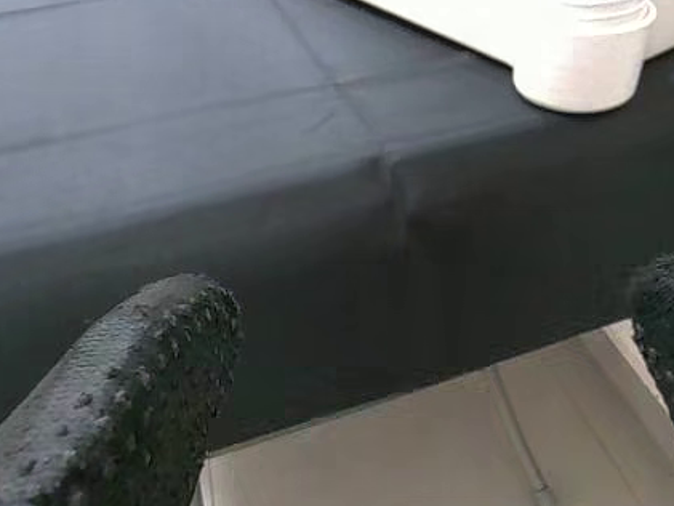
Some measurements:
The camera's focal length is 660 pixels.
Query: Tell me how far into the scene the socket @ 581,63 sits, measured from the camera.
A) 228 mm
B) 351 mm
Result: A
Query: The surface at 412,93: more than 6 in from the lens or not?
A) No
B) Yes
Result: B
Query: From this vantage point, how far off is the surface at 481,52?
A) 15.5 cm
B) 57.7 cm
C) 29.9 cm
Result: C
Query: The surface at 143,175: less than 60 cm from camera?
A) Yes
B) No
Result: A
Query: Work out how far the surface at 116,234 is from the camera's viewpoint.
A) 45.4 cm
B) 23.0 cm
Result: B
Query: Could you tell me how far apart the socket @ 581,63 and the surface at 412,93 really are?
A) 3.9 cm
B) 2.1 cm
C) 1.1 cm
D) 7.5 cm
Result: D
